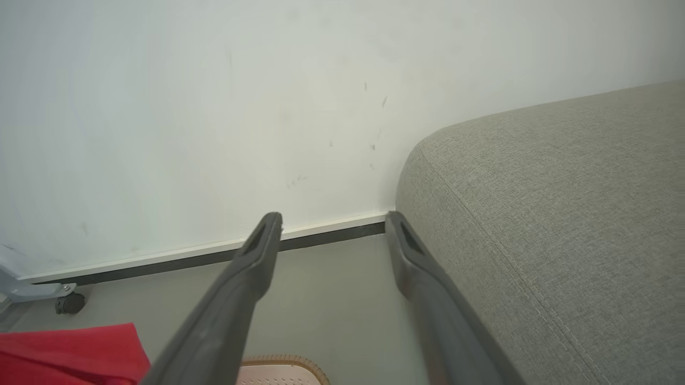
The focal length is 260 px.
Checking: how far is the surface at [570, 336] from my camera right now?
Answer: 0.164 m
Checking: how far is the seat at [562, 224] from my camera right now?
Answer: 0.208 m
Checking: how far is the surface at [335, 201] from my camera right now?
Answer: 0.642 m
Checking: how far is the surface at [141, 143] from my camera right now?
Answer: 0.523 m
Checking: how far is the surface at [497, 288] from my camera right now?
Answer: 0.220 m
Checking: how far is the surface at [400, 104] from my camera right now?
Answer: 0.513 m
